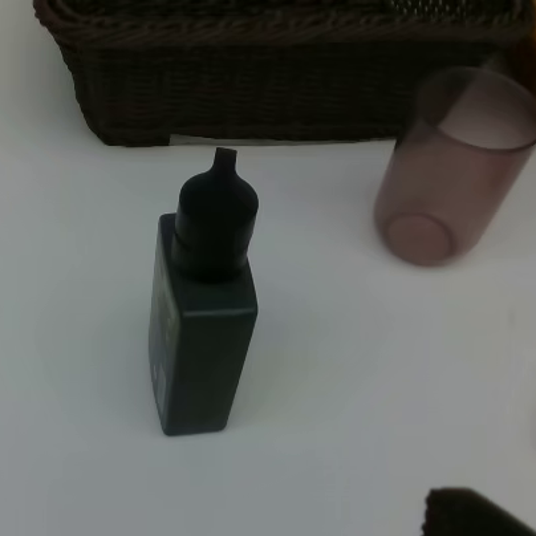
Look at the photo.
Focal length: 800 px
The distance of the pump bottle seen at x=203, y=309 from the cup seen at x=455, y=165 is about 19 cm.
The estimated width of the cup seen at x=455, y=165 is 7 cm.
Weighing the cup seen at x=455, y=165 against the pump bottle seen at x=203, y=309 for camera distance, the nearer is the pump bottle.
